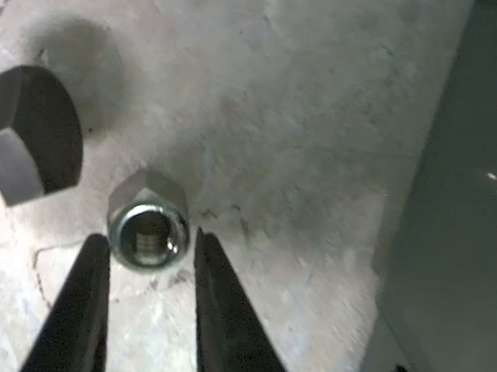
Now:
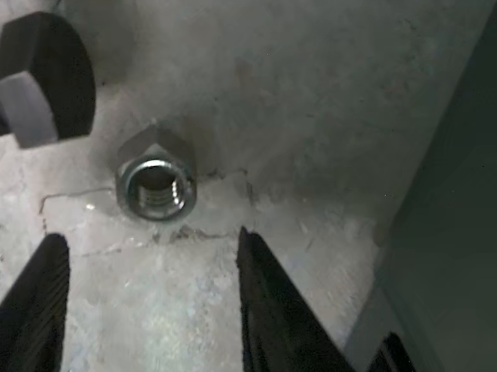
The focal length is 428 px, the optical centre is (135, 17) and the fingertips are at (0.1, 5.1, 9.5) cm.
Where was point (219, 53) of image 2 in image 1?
[203, 91]
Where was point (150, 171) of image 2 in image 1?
[142, 216]
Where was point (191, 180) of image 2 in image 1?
[183, 222]
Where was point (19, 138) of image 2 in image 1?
[6, 195]
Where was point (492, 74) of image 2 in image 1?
[471, 93]
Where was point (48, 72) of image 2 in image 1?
[31, 127]
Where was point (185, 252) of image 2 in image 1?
[184, 297]
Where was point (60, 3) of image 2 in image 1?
[43, 53]
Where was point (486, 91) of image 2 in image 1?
[467, 111]
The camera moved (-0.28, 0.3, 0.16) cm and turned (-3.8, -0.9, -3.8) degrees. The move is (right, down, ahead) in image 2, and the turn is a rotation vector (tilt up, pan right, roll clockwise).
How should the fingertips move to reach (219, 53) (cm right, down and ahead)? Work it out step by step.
In image 1: (203, 91)
Lens distortion: small
With the camera's turn undone = (203, 91) rotated by (3.8, 0.9, 3.8) degrees = (205, 67)
Disparity in x = 205 - 219 = -14 px
Pixels from centre = 205 - 135 = 70 px
Depth = (focal length · move right - pixels from centre · move ahead) / disparity = (428 · (-0.28) - 70 · 0.16) / (-14) = (-119.84 - 11.2) / (-14) = -131.04 / (-14) = 9.4 cm
Right of the camera = (x - centre x) · depth / focal length = (219 - 135) · 9.4 / 428 = 1.8 cm
Down from the camera = (y - centre y) · depth / focal length = (53 - 17) · 9.4 / 428 = 0.8 cm
From the fingertips = (right, down, depth) - fingertips = (1.8, 0.8, 9.4) - (0.1, 5.1, 9.5) = (1.7, -4.3, -0.1) cm
Is that point where the fingertips would close? no
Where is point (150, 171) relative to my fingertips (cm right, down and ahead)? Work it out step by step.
In image 1: (142, 216)
Lens distortion: small, but non-square pixels can throw off triangulation
Depth ≈ 10.3 cm
Right of the camera ≈ 0.4 cm
Down from the camera ≈ 3.5 cm
From the fingertips = (right, down, depth) - fingertips = (0.4, 3.5, 10.3) - (0.1, 5.1, 9.5) = (0.3, -1.6, 0.8) cm
Is that point where the fingertips would close? maybe
